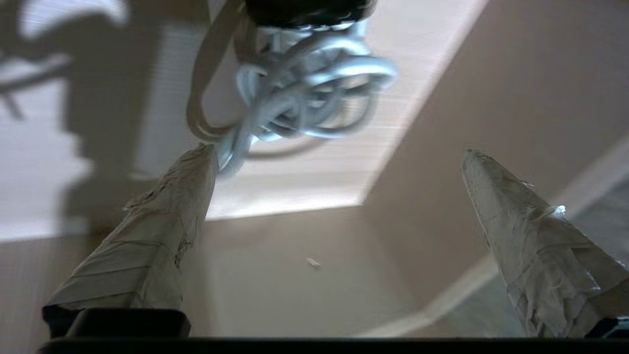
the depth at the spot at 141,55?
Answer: ~19.1 cm
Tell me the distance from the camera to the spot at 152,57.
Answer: ~19.4 cm
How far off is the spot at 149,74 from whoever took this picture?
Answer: ~20.0 cm
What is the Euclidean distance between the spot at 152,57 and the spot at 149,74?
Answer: ~1.2 cm
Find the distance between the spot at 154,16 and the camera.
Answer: ~18.0 cm
